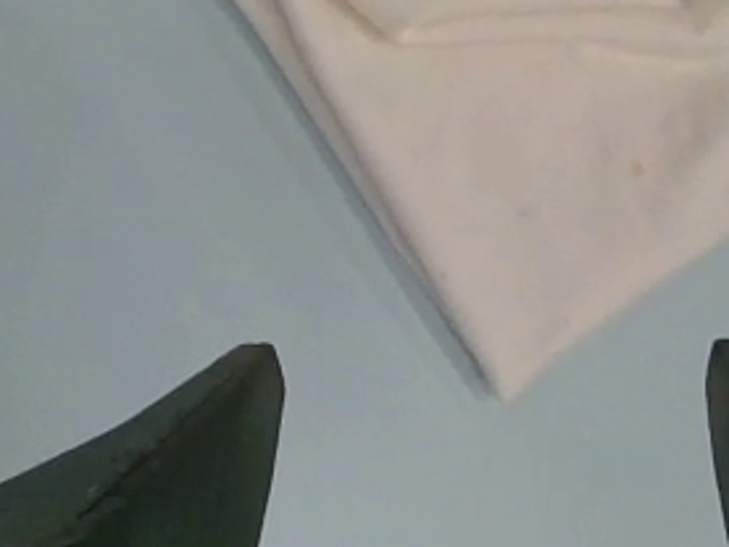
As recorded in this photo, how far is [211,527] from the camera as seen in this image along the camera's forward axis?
0.118 meters

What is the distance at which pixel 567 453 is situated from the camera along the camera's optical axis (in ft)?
0.996

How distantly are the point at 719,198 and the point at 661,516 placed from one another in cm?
10.0

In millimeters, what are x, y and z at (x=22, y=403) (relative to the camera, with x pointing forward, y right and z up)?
(278, -87, -33)

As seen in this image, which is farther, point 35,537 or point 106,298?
point 106,298

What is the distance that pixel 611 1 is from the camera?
289 millimetres

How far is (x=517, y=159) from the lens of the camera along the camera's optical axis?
0.954 ft

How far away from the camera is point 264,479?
144 mm

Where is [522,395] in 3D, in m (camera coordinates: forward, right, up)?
(0.301, 0.047, -0.035)

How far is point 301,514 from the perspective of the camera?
0.292 meters

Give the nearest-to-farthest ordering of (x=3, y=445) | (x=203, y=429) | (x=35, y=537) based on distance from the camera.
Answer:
1. (x=35, y=537)
2. (x=203, y=429)
3. (x=3, y=445)

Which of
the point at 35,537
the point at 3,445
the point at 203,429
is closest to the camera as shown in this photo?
the point at 35,537

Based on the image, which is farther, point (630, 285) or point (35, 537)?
point (630, 285)

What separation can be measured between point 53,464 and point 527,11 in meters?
0.218

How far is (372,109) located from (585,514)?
0.136 m

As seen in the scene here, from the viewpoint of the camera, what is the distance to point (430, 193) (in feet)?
0.942

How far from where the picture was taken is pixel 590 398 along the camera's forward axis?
30.4cm

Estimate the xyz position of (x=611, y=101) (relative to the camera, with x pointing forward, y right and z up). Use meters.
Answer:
(0.294, 0.073, 0.051)

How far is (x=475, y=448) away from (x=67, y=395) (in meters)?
0.112

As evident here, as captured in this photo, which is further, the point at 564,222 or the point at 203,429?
the point at 564,222

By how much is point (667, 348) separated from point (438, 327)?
0.072m

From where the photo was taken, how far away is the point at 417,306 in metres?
0.295

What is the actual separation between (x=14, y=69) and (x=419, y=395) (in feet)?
0.454
